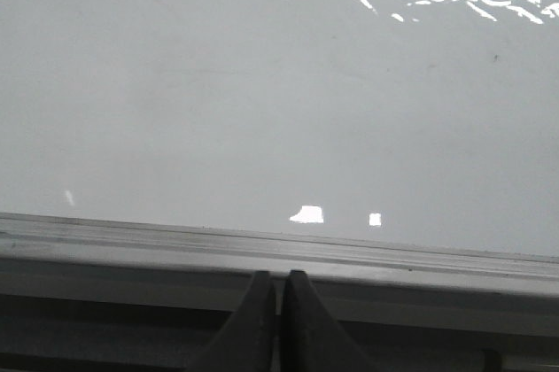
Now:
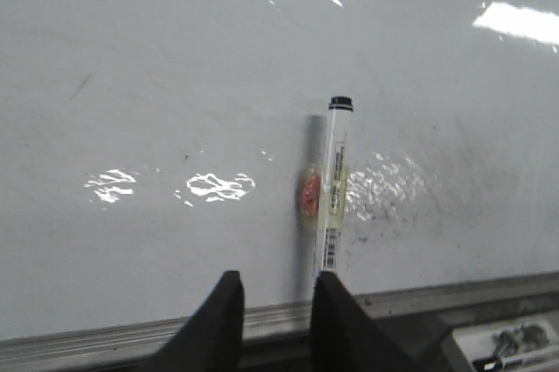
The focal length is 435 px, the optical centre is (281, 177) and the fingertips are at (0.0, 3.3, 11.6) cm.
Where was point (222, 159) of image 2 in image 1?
[541, 63]
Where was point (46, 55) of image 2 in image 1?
out of view
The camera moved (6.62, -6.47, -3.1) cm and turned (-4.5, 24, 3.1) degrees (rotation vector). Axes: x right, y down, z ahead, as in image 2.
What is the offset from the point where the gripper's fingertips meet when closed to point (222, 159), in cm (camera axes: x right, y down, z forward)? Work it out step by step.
In image 1: (541, 63)
Lens distortion: small
With the camera's turn undone = (541, 63) rotated by (4.5, -24, -3.1) degrees = (330, 36)
Shift in y = 36 - 159 = -123 px
Pixels from centre = 36 - 177 = -141 px
Depth = (focal length * move down - pixels from centre * move ahead) / shift = (435 * (-6.47) - (-141) * (-3.1)) / (-123) = (-2814.45 - 437.1) / (-123) = -3251.55 / (-123) = 26.4 cm
Right of the camera = (x - centre x) * depth / focal length = (222 - 281) * 26.4 / 435 = -3.6 cm
Down from the camera = (y - centre y) * depth / focal length = (159 - 177) * 26.4 / 435 = -1.1 cm
Offset = (right, down, depth) - fingertips = (-3.6, -1.1, 26.4) - (0.0, 3.3, 11.6) = (-3.6, -4.4, 14.8) cm
Between the fingers? no
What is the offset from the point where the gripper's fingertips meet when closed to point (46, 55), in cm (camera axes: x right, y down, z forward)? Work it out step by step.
In image 1: out of view, so can't triangulate
Depth by eye ~ 21.9 cm
Right of the camera = (x - centre x) * depth / focal length = (46 - 281) * 21.9 / 435 = -11.8 cm
Down from the camera = (y - centre y) * depth / focal length = (55 - 177) * 21.9 / 435 = -6.1 cm
Offset = (right, down, depth) - fingertips = (-11.8, -6.1, 21.9) - (0.0, 3.3, 11.6) = (-11.8, -9.4, 10.3) cm
Between the fingers? no
